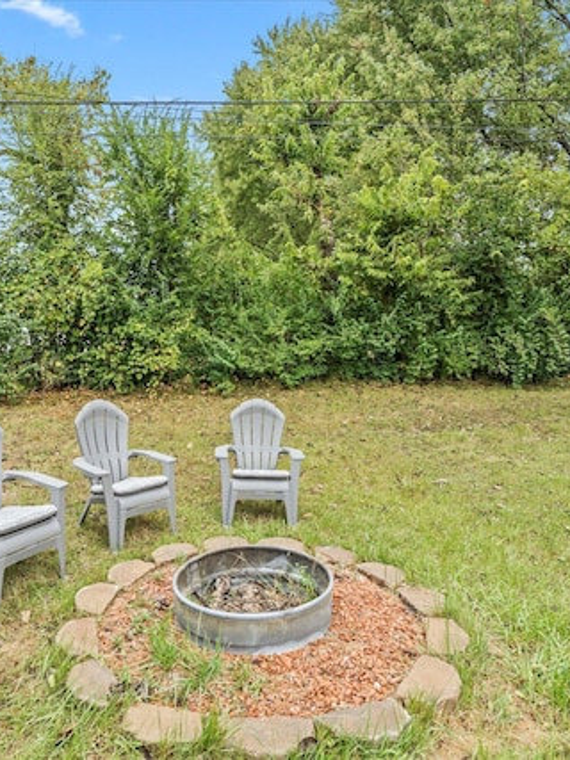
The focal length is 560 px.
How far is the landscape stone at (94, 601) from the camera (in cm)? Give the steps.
Opposite edges: (74, 595), (116, 595)
True size: about 20.6 cm
Apparent size = 116 - 74 = 42 px
Distance = focal length * true size / apparent size = 560 * 20.6 / 42 = 274.7 cm
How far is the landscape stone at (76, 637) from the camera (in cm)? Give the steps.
Opposite edges: (54, 637), (98, 637)
True size: about 18.9 cm
Apparent size = 98 - 54 = 44 px
Distance = focal length * true size / apparent size = 560 * 18.9 / 44 = 240.5 cm
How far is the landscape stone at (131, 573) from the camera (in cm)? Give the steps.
Opposite edges: (106, 579), (155, 565)
True size: about 27.2 cm
Apparent size = sqrt((155 - 106)^2 + (579 - 565)^2) = 51 px
Distance = focal length * true size / apparent size = 560 * 27.2 / 51 = 298.7 cm
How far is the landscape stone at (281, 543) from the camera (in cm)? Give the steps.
Opposite edges: (256, 541), (307, 550)
True size: about 31.4 cm
Apparent size = sqrt((307 - 256)^2 + (550 - 541)^2) = 52 px
Distance = focal length * true size / apparent size = 560 * 31.4 / 52 = 338.2 cm
